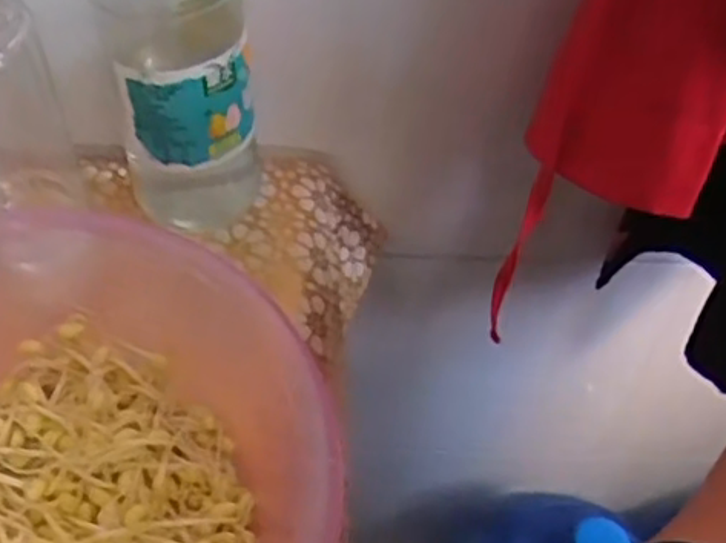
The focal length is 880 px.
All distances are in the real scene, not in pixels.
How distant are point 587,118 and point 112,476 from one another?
298mm

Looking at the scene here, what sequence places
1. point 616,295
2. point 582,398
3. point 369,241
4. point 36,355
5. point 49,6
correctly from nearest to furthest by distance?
point 36,355, point 49,6, point 369,241, point 616,295, point 582,398

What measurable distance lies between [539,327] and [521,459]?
223mm

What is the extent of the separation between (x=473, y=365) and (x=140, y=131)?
1.357 feet

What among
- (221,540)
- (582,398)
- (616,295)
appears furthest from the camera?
(582,398)

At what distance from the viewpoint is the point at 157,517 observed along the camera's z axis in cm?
38.2

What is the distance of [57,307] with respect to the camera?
48.9cm

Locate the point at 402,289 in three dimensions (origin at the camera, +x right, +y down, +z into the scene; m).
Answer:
(0.032, 0.015, 0.707)

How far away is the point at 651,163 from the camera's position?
469 mm

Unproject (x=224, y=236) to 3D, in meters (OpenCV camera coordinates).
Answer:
(-0.084, -0.021, 0.528)

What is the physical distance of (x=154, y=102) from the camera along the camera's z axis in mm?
450

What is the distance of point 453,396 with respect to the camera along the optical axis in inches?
32.31

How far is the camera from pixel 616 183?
1.570 ft

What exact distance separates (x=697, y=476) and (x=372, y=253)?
1.680ft

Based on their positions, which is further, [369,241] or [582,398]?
[582,398]

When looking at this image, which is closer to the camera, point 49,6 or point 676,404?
point 49,6

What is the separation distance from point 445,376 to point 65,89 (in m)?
0.418

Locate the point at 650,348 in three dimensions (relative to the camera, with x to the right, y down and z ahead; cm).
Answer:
(24.6, 6.7, 76.5)

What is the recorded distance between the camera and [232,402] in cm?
42.1

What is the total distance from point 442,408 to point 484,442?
0.080 meters

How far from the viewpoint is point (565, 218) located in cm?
62.5

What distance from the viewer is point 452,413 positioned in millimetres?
839

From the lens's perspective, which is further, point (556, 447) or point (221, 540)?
point (556, 447)
